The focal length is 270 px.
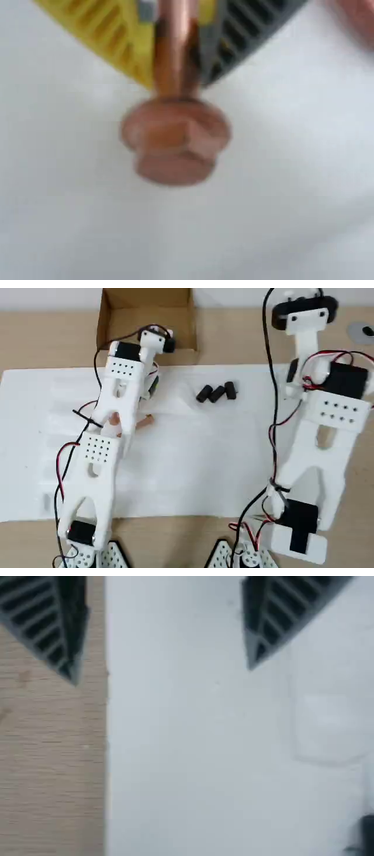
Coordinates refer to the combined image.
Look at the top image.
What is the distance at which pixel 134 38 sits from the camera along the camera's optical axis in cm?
7.2

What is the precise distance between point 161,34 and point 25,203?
131 millimetres

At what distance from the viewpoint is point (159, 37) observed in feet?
0.29

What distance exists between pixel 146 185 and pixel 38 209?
0.222 feet

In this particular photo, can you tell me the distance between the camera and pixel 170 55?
8.5 centimetres

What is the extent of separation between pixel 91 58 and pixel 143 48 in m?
0.06

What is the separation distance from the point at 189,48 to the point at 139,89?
0.155 feet

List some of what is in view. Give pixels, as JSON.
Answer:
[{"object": "copper hex-head flange bolt", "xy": [176, 143]}]

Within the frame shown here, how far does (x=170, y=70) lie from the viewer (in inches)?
3.31

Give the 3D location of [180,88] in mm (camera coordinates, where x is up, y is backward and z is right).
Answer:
(15, -83, 0)

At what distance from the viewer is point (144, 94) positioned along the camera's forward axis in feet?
0.42

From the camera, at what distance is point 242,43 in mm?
75

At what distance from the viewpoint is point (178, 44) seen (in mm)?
86

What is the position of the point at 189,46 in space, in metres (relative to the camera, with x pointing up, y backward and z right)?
(0.029, -0.087, 0.003)

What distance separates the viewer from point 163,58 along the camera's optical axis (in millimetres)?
86
